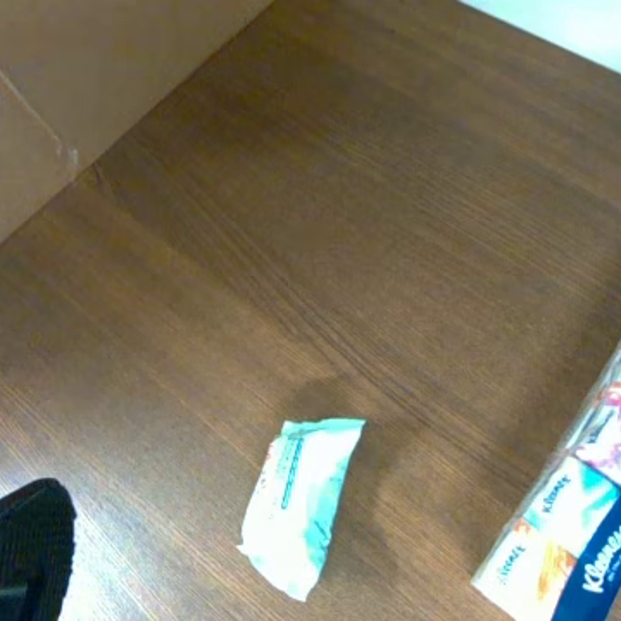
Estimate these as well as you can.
The axial distance from the jaws to the long Kleenex tissue pack seen at (551, 575) is 16.9 cm.
To line the gripper up with the long Kleenex tissue pack seen at (551, 575), it needs to move 10.3 cm to the right.
